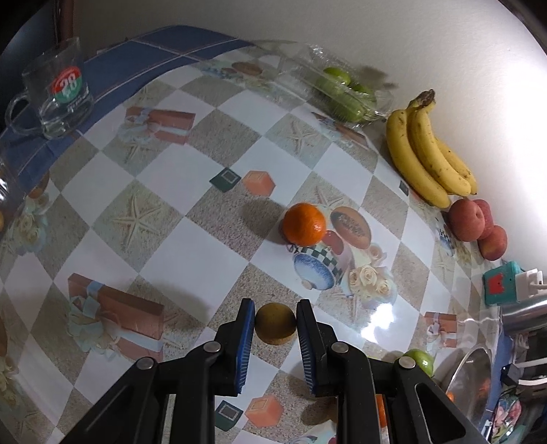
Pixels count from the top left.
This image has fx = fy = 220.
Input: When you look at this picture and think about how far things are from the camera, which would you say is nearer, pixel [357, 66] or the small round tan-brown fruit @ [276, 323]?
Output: small round tan-brown fruit @ [276, 323]
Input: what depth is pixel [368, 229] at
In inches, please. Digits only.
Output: 8.8
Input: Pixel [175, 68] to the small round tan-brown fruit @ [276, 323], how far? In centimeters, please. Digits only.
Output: 33.9
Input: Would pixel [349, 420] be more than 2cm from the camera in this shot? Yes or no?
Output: yes
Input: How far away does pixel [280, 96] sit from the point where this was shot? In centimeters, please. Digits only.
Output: 27.5
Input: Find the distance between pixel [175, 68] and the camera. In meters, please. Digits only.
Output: 0.243
